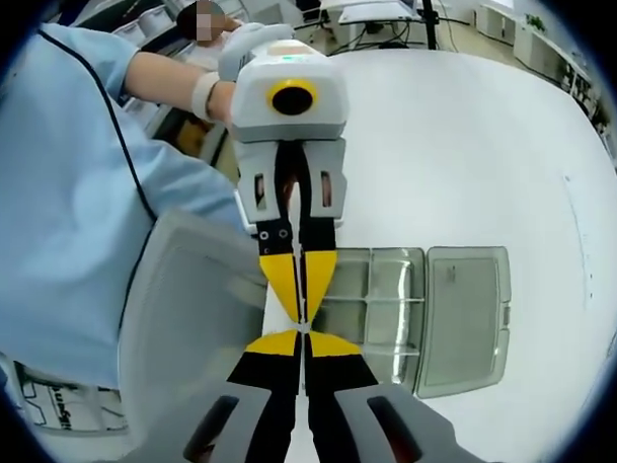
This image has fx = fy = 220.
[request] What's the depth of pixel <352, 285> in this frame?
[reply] About 25.0 centimetres
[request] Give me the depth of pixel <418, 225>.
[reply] About 25.1 centimetres
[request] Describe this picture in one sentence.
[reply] A wide-angle view shows two grippers with yellow-tipped black fingers facing each other above a white table, with an open clear compartment box, a translucent bin and a person in light blue clothing nearby.
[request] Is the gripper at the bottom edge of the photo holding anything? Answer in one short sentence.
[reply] No, it doesn't appear to be holding any object.
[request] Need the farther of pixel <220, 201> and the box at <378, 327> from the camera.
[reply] Pixel <220, 201>
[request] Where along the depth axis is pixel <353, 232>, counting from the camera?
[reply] About 27.6 centimetres
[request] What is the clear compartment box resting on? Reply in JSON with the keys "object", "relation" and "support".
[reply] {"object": "clear compartment box", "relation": "on", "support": "white table"}
